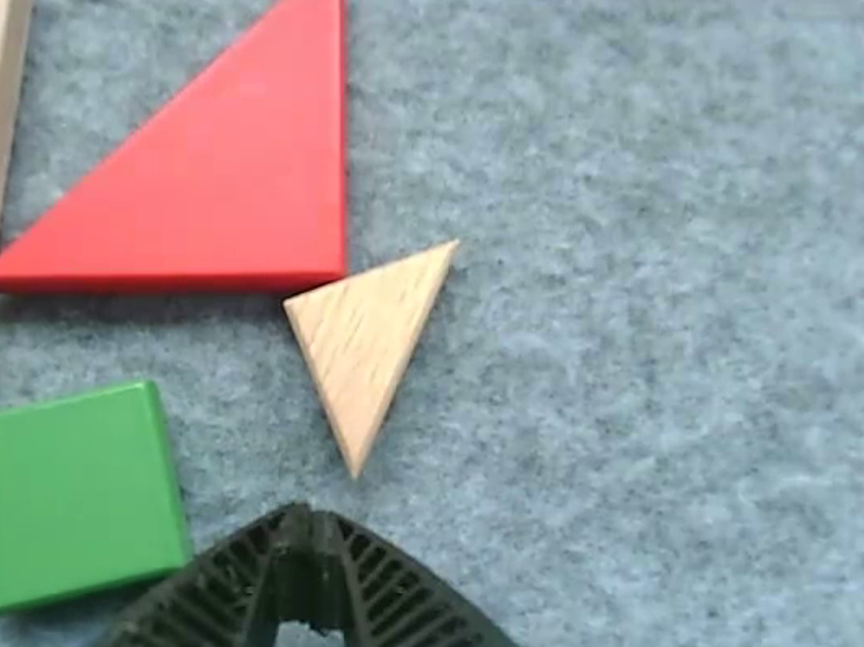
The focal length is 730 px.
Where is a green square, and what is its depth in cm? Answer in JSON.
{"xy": [70, 489], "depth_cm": 12.8}
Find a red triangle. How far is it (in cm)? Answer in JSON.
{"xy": [230, 189], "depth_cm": 13.7}
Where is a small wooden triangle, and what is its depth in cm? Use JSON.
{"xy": [367, 343], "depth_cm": 13.1}
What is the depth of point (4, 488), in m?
0.13
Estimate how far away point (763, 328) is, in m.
0.14
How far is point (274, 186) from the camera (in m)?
0.14
